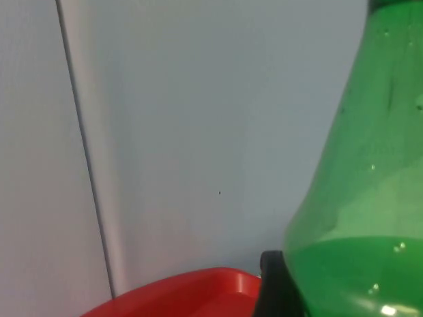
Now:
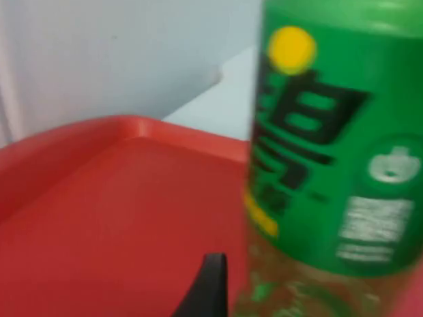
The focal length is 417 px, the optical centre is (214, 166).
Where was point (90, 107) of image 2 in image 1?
[194, 257]
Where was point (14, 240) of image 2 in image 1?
out of view
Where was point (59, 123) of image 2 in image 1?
[162, 275]
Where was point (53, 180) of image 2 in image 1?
out of view
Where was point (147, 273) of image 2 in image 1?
out of view
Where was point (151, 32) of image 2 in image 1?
[262, 180]
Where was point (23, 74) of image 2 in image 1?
[131, 234]
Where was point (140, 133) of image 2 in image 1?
[239, 289]
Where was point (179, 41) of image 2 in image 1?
[292, 184]
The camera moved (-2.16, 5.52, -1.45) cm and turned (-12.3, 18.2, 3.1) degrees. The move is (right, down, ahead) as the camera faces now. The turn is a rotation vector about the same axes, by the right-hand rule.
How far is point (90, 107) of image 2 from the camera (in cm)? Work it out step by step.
In image 1: (194, 257)
Lens distortion: small
With the camera's turn undone = (194, 257) rotated by (12.3, -18.2, -3.1) degrees = (59, 173)
Disparity in y = 173 − 107 = 66 px
Pixels from centre = 173 − 166 = 7 px
Depth = (focal length × move down − pixels from centre × move ahead) / disparity = (417 × 5.52 − 7 × (-1.45)) / 66 = (2301.84 − (-10.15)) / 66 = 2311.99 / 66 = 35.0 cm
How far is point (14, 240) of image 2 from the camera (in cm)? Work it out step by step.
In image 1: out of view, so can't triangulate
Estimated depth ≈ 25.7 cm
